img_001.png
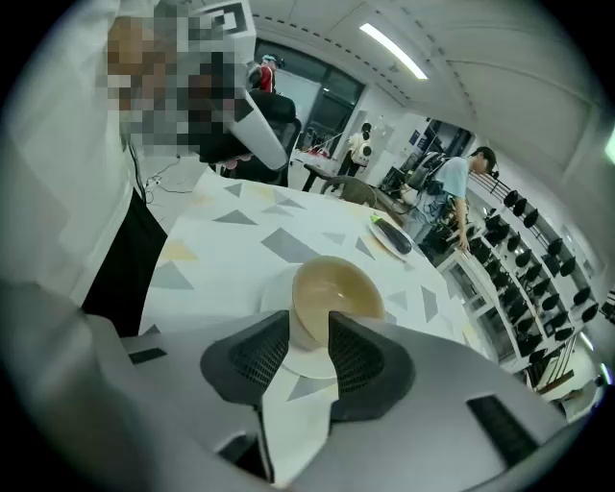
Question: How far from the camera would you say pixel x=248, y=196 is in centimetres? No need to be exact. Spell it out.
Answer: Thirty-two centimetres

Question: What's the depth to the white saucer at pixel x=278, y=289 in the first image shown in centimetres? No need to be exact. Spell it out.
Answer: Eighteen centimetres

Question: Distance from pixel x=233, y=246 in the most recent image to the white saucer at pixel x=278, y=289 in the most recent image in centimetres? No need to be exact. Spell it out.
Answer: Ten centimetres

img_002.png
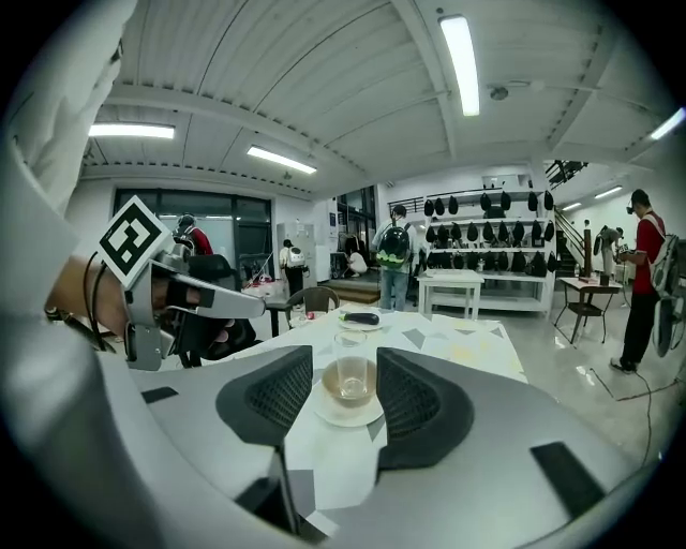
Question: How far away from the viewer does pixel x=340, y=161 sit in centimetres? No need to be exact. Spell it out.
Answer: Two hundred seventy-three centimetres

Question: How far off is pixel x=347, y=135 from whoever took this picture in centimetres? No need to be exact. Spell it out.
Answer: Two hundred thirteen centimetres

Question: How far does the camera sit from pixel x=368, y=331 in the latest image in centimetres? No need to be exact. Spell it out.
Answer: Fifty-six centimetres

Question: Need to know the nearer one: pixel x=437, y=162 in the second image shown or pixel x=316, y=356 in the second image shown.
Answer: Pixel x=316, y=356 in the second image shown

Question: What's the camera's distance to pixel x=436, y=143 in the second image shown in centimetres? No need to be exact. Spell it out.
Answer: Two hundred sixteen centimetres

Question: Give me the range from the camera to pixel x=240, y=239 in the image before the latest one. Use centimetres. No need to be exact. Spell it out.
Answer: Twenty-two centimetres

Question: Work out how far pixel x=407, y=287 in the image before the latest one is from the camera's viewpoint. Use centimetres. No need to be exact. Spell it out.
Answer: Twenty-nine centimetres

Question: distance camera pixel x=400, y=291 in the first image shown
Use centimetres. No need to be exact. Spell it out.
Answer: Twenty-seven centimetres

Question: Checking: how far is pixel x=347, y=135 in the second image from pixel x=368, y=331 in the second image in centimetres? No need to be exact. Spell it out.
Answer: Two hundred seventy-nine centimetres

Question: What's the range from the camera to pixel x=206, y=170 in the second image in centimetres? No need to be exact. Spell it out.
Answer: Two hundred thirty-two centimetres

